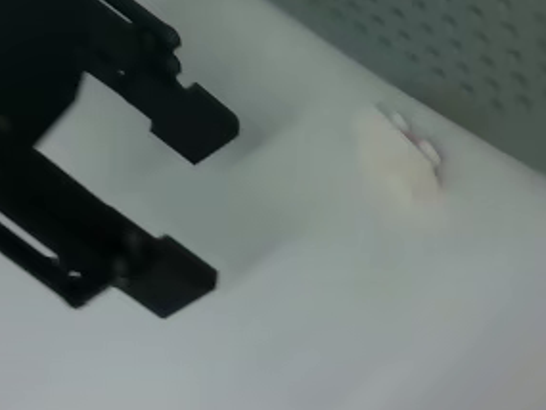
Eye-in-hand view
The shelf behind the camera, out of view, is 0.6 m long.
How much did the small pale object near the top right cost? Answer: The photo doesn't show what the small pale object cost, so I can't tell.
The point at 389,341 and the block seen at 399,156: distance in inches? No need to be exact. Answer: 2 inches
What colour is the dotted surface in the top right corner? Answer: The dotted surface is grey.
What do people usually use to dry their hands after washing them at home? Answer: A towel
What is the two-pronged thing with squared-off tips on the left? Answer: A gripper
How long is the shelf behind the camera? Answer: The shelf is 0.6 m long.
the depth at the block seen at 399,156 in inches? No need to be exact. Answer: 14 inches
